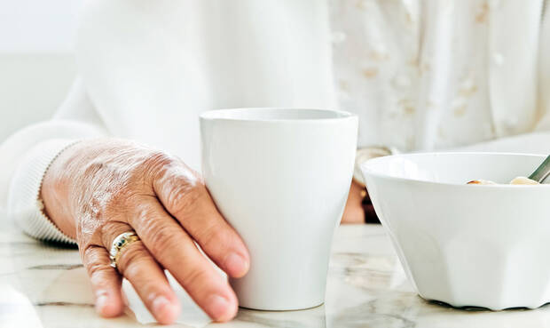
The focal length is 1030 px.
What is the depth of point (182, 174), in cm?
56.6
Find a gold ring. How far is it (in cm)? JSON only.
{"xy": [121, 245], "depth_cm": 57.0}
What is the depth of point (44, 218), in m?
0.73
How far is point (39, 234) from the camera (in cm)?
74.7
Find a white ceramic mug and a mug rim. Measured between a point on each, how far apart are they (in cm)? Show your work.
White ceramic mug: at (280, 196), depth ≈ 52.6 cm
Mug rim: at (243, 110), depth ≈ 57.5 cm
Gap across the image ≈ 5.0 cm
Depth gap = 57.5 − 52.6 = 4.9 cm
Straight-line distance = √(gap across the image² + depth gap²) = √(5.0² + 4.9²) = 7.0 cm
